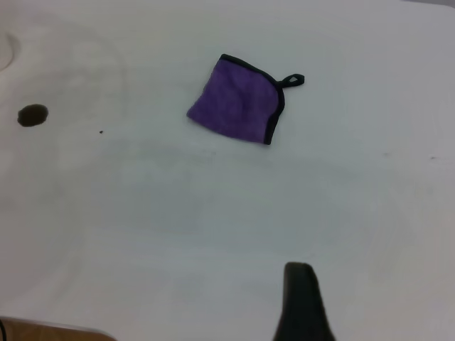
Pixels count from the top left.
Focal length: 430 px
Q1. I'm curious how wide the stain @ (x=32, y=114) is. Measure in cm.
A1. 4.0cm

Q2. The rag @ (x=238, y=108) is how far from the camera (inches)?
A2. 23.2in

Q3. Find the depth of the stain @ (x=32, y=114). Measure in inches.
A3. 23.3in

